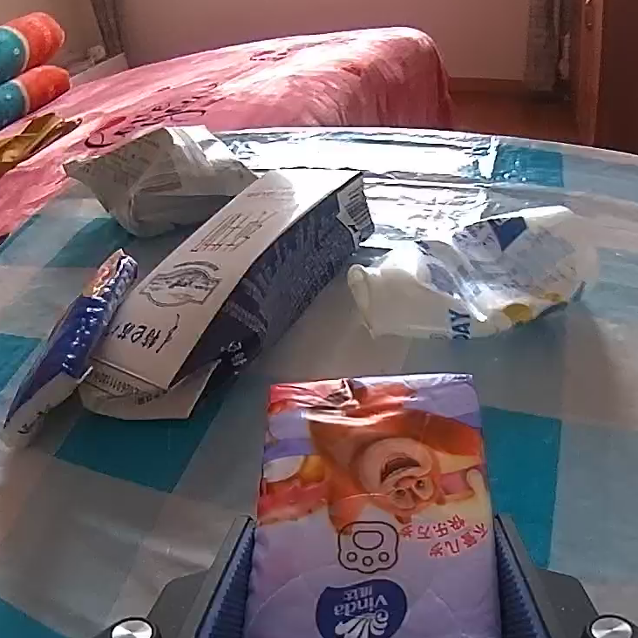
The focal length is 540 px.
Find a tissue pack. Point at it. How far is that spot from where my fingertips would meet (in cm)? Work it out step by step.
Where the fingertips would meet: at (385, 543), depth: about 12.9 cm
Tissue pack: at (373, 578), depth: about 10.2 cm
Forward = object depth - fingertip depth = 10.2 - 12.9 = -2.7 cm
Right of the fingertips: about -0.3 cm
Down from the fingertips: about 0.0 cm
Distance = sqrt(forward^2 + right^2 + down^2) = sqrt((-2.7)^2 + (-0.3)^2 + 0.0^2) = 2.7 cm
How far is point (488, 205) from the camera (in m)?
0.26
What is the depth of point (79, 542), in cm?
14.6
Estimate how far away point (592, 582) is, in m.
0.13
